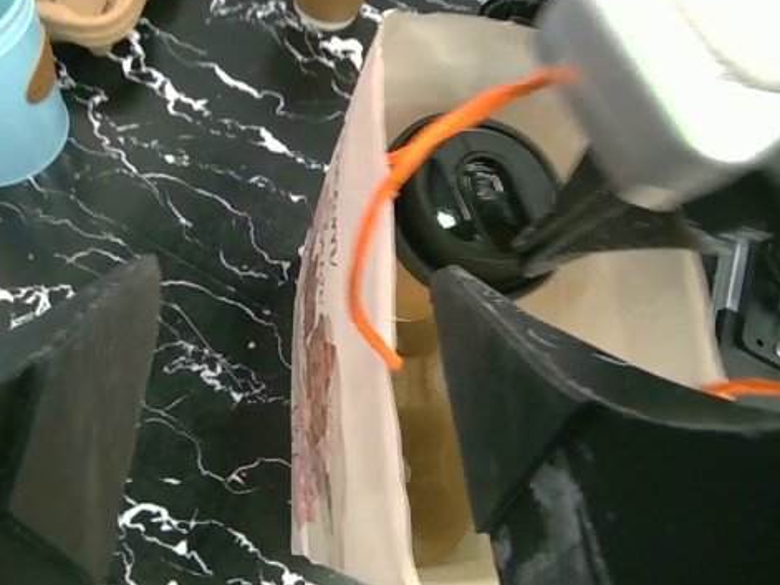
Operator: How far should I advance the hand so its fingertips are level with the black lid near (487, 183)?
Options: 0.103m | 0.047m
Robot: 0.103m
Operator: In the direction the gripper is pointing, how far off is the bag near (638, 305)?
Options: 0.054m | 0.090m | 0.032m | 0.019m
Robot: 0.054m
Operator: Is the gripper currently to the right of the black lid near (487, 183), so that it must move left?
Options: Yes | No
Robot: No
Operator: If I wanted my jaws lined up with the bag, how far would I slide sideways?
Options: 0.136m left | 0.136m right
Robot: 0.136m right
